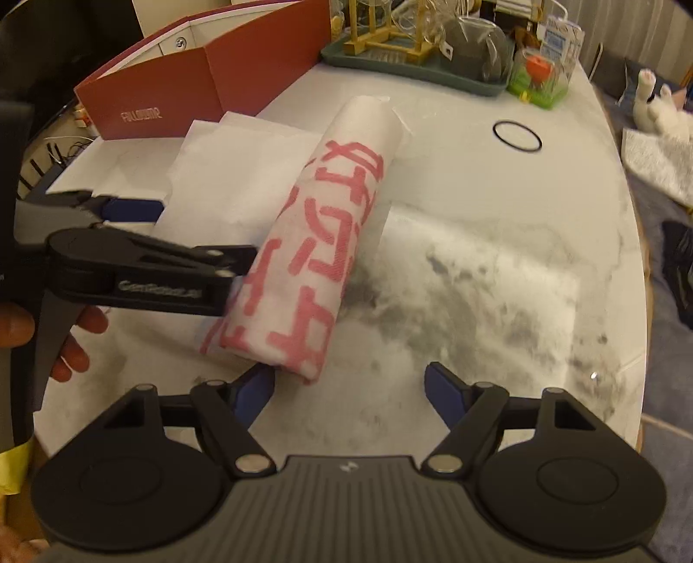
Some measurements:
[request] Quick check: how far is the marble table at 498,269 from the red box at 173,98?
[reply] About 321 millimeters.
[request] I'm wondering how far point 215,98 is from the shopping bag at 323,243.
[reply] About 202 millimeters.
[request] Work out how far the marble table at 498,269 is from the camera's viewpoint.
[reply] About 189 millimeters.
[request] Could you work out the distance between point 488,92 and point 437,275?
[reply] About 264 millimeters.
